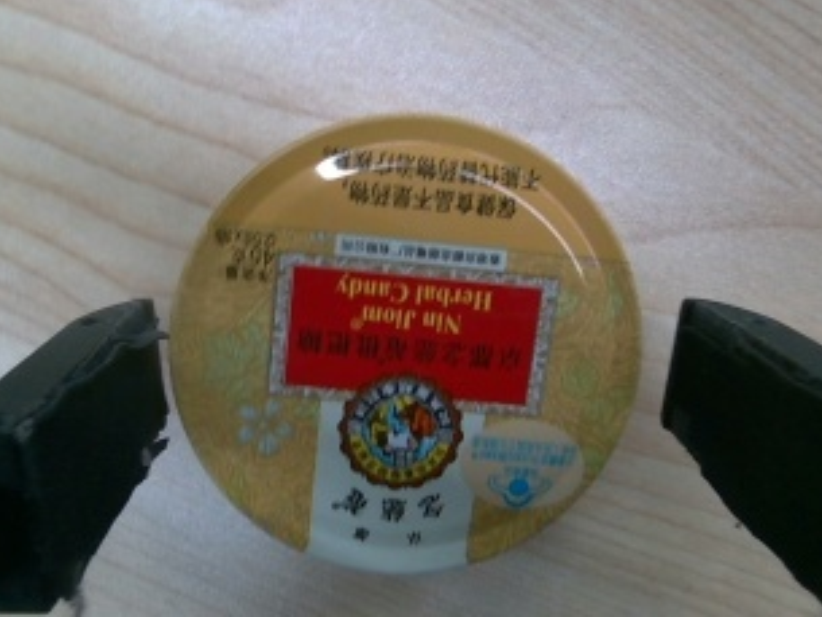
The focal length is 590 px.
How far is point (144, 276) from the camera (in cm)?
10.6
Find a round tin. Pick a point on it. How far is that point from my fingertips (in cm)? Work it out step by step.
Where the fingertips would meet: pixel (411, 327), depth: about 11.2 cm
Round tin: pixel (408, 313), depth: about 8.5 cm
Forward = object depth - fingertip depth = 8.5 - 11.2 = -2.7 cm
Right of the fingertips: about -0.3 cm
Down from the fingertips: about -0.4 cm
Distance = sqrt(forward^2 + right^2 + down^2) = sqrt((-2.7)^2 + (-0.3)^2 + (-0.4)^2) = 2.7 cm
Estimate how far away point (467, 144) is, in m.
0.082
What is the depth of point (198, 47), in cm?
10.1
